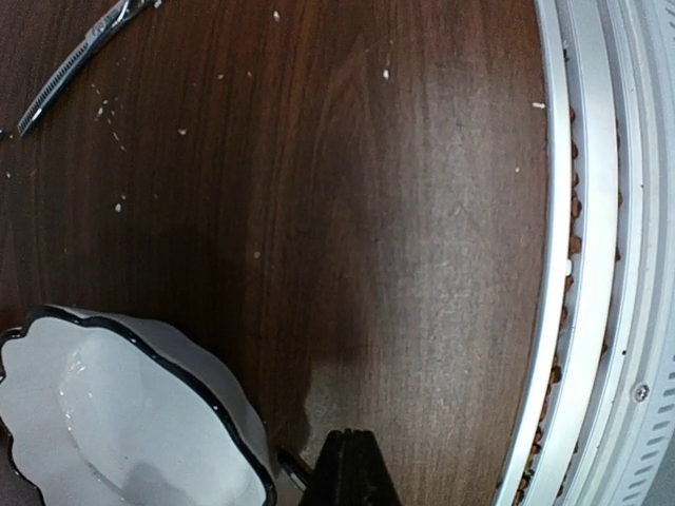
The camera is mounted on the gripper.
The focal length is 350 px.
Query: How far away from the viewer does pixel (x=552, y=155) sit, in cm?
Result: 13.2 centimeters
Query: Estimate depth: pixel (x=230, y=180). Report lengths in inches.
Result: 5.2 inches
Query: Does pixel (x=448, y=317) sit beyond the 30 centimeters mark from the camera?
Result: no
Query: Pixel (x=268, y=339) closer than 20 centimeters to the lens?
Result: yes
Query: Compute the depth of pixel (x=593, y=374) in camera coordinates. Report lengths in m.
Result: 0.142 meters
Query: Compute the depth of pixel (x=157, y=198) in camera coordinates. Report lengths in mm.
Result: 133 millimeters
